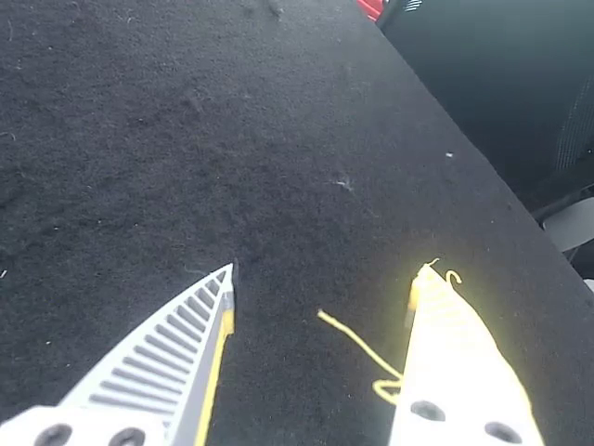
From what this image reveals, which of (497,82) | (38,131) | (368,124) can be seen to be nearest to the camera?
(38,131)

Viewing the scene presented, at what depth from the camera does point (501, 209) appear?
382 millimetres

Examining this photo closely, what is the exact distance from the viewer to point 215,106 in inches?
10.83

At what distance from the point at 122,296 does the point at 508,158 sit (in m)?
0.586

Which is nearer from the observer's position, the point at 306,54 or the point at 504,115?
the point at 306,54

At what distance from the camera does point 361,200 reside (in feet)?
0.976

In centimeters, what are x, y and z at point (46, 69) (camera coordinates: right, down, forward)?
(-13.0, -8.1, 22.9)

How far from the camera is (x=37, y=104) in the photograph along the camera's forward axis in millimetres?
216

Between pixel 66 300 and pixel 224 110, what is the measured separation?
0.505 ft

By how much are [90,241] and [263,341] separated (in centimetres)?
9.4

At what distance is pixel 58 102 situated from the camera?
22.2cm

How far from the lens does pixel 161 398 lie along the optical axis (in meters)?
0.084

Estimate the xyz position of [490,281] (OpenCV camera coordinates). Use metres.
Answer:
(0.155, 0.048, 0.322)

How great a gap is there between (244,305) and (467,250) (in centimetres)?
19.9

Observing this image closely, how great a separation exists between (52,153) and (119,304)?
0.272 feet

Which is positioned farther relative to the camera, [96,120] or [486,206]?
[486,206]

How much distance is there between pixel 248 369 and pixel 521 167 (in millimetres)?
552

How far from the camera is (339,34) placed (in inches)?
15.83

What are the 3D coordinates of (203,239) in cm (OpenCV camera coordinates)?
(-4.4, 1.1, 22.1)

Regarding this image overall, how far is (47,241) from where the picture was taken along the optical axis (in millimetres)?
185

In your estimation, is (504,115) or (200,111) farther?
(504,115)

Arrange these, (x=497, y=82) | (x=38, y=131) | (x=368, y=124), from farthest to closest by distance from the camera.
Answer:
(x=497, y=82)
(x=368, y=124)
(x=38, y=131)

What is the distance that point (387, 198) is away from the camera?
0.312 metres
